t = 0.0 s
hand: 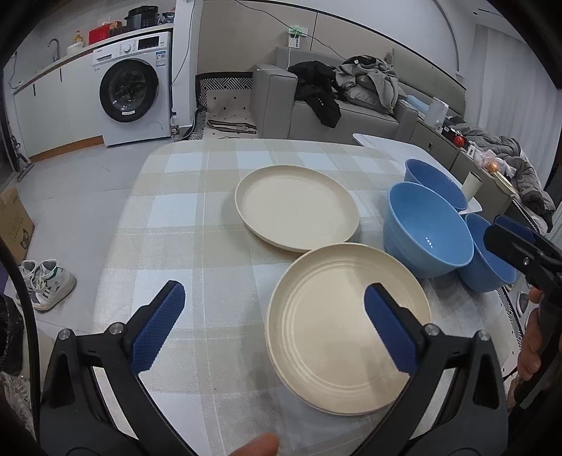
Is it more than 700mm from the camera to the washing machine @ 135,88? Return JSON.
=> {"estimate": true}
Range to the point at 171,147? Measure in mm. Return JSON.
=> {"estimate_mm": 546}
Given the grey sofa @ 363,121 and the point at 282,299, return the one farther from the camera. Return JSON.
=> {"estimate": "grey sofa @ 363,121"}
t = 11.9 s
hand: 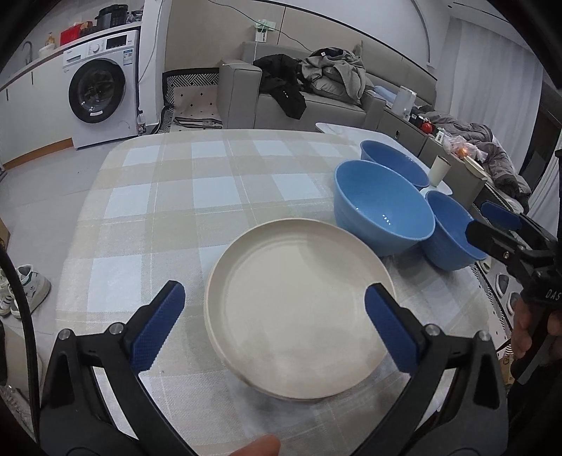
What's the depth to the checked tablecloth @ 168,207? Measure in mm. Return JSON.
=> {"estimate_mm": 352}
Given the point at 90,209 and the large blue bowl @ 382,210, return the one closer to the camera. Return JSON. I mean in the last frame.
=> {"estimate": "point at 90,209"}
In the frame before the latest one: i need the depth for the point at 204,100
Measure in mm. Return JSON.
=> {"estimate_mm": 2366}
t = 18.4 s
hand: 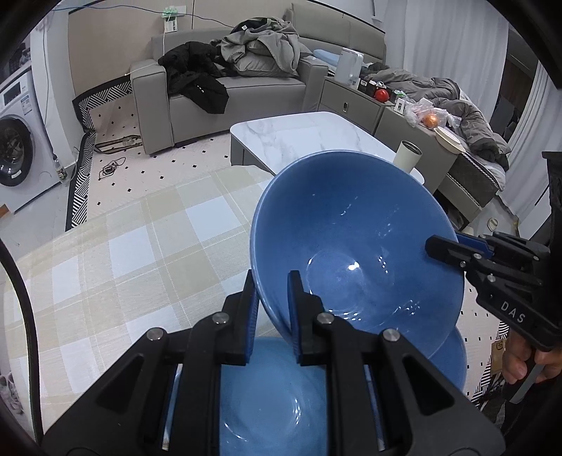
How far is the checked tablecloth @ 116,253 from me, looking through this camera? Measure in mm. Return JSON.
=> {"estimate_mm": 352}
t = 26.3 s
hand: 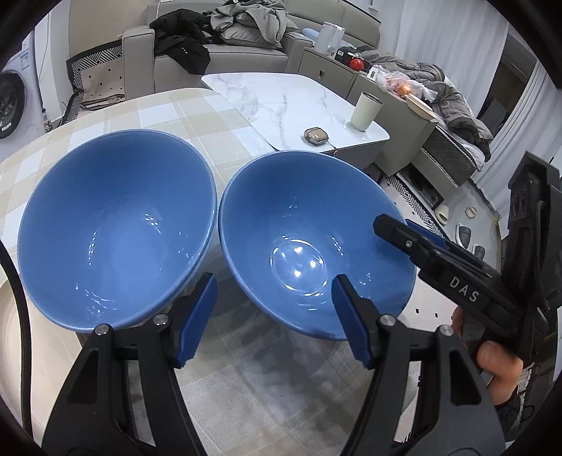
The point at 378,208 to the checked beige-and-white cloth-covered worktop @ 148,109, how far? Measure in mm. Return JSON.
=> {"estimate_mm": 556}
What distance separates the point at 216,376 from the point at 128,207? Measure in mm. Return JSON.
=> {"estimate_mm": 225}
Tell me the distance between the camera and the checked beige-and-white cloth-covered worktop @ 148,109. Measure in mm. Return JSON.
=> {"estimate_mm": 420}
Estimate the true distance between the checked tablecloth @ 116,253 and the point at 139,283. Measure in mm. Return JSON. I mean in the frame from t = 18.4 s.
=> {"estimate_mm": 83}
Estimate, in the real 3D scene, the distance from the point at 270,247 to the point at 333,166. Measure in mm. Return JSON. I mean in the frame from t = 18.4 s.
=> {"estimate_mm": 106}
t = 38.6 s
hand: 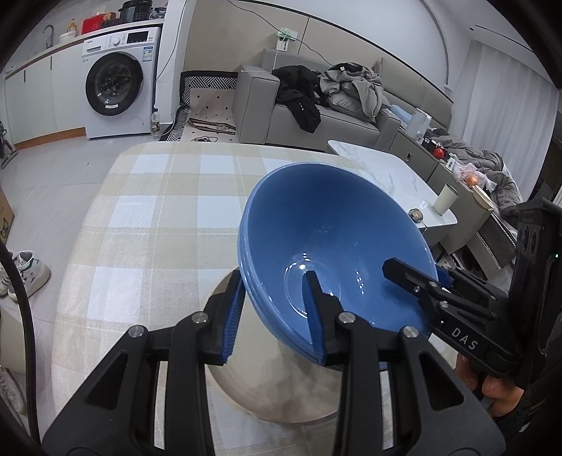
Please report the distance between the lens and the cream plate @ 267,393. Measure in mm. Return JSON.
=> {"estimate_mm": 220}
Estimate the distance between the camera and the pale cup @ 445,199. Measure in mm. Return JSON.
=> {"estimate_mm": 986}
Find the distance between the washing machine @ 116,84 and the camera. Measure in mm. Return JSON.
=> {"estimate_mm": 1222}
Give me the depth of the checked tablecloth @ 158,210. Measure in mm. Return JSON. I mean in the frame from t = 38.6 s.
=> {"estimate_mm": 412}
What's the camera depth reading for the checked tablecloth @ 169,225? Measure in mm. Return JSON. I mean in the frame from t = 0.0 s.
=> {"estimate_mm": 340}
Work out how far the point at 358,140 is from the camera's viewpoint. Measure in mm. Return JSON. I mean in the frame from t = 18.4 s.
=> {"estimate_mm": 1110}
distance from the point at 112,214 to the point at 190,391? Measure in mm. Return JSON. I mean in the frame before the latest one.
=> {"estimate_mm": 228}
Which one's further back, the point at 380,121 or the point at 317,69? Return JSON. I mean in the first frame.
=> {"estimate": "point at 380,121"}
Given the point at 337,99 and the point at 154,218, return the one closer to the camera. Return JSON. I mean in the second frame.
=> {"estimate": "point at 154,218"}
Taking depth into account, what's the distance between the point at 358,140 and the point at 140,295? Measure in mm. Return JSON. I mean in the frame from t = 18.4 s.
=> {"estimate_mm": 1241}
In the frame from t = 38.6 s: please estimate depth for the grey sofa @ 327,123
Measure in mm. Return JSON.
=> {"estimate_mm": 2028}
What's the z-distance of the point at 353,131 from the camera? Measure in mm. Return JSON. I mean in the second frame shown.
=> {"estimate_mm": 1381}
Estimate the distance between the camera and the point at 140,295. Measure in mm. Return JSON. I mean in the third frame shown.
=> {"estimate_mm": 342}
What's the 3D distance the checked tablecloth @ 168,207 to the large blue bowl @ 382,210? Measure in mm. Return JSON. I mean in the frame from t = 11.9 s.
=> {"estimate_mm": 430}
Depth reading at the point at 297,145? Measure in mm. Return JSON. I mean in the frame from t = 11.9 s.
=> {"estimate_mm": 649}
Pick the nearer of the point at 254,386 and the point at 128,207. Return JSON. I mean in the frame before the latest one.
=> {"estimate": "point at 254,386"}
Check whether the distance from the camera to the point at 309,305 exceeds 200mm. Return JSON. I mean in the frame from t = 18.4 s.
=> {"estimate": false}
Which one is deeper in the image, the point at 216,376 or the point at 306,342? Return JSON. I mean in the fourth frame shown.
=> {"estimate": "point at 306,342"}
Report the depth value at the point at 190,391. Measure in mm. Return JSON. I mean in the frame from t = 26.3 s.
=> {"estimate_mm": 168}
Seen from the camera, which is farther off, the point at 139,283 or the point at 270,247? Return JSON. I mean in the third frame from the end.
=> {"estimate": "point at 139,283"}
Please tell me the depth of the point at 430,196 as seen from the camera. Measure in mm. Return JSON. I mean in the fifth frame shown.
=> {"estimate_mm": 1201}
